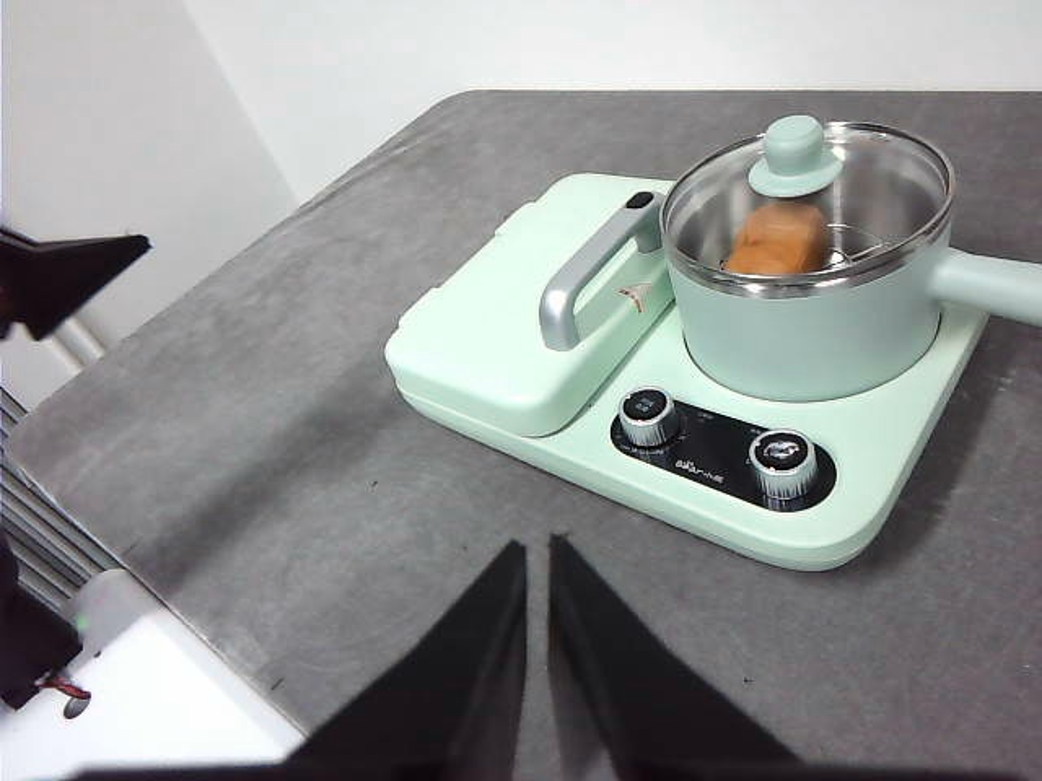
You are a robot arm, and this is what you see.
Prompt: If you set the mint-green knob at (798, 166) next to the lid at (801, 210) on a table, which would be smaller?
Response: The mint-green knob.

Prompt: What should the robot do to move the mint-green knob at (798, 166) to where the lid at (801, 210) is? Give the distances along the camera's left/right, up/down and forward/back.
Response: 11 mm to the right, 17 mm down, 25 mm forward.

